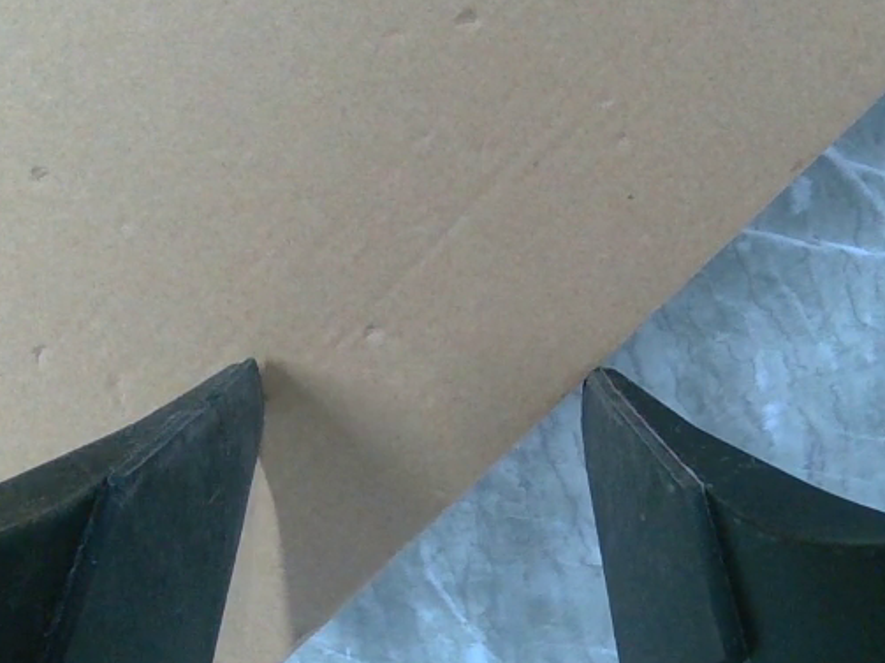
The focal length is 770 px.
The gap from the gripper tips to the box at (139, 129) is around 7.6 cm.
